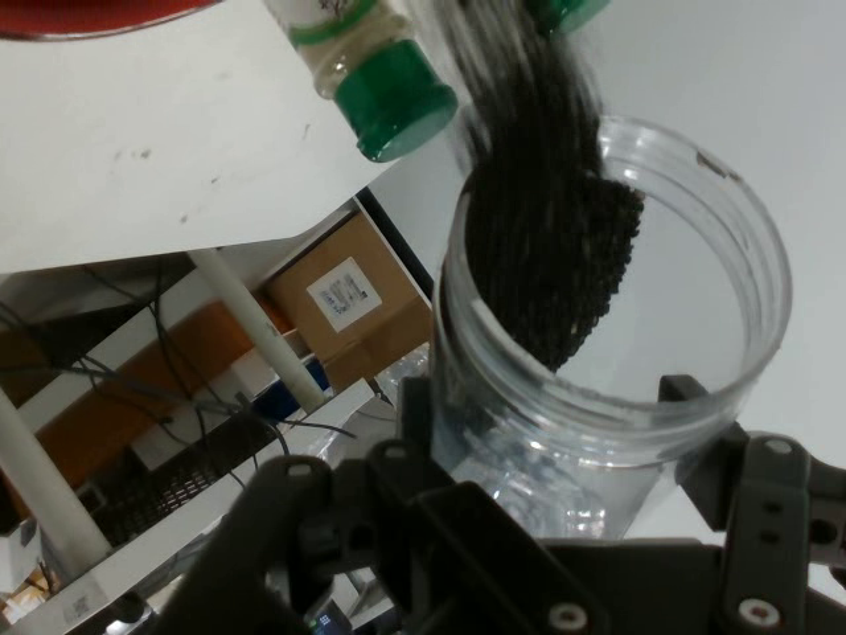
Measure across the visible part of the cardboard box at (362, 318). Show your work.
Real size ≈ 24.3 cm
Edges: (312, 247), (393, 362)
Size in the image = √((393 − 312)² + (362 − 247)²) = 141 px
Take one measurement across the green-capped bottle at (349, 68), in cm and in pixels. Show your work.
Real size ≈ 3.7 cm
Edges: (315, 89), (414, 30)
Size in the image = √((414 − 315)² + (89 − 30)²) = 115 px
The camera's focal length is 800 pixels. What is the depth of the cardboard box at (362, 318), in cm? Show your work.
Depth = focal length × real size / size in the image = 800 × 24.3 / 141 = 137.9 cm
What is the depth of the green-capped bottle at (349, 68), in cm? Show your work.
Depth = focal length × real size / size in the image = 800 × 3.7 / 115 = 25.7 cm
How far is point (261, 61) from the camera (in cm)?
40.0
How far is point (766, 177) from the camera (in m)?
0.855
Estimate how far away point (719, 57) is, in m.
0.800
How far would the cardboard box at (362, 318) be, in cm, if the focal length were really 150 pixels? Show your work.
Depth = focal length × real size / size in the image = 150 × 24.3 / 141 = 25.9 cm
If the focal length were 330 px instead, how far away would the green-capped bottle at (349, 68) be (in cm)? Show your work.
Depth = focal length × real size / size in the image = 330 × 3.7 / 115 = 10.6 cm
